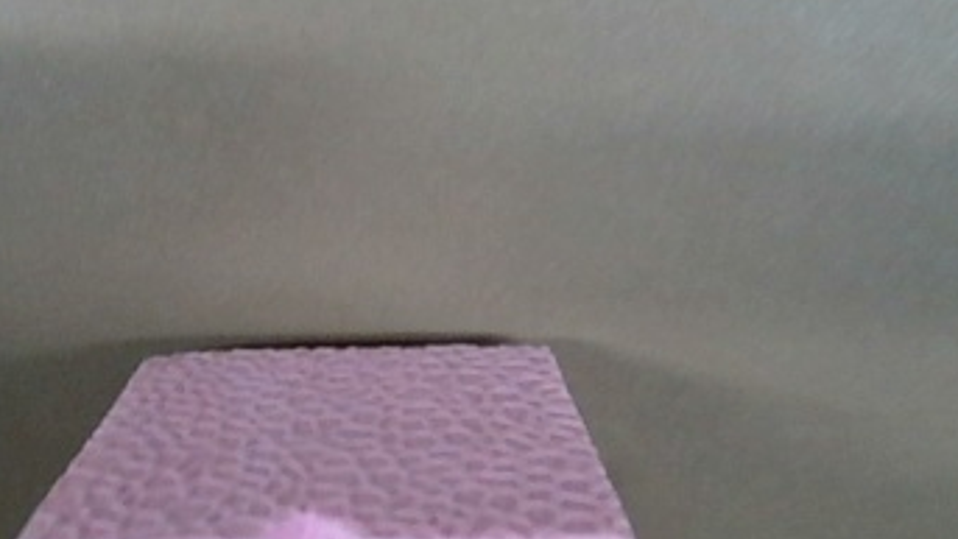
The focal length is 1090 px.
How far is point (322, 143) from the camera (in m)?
0.17
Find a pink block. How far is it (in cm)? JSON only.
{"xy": [314, 523], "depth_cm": 10.4}
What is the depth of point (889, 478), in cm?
17.4
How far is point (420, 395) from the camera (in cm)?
14.1
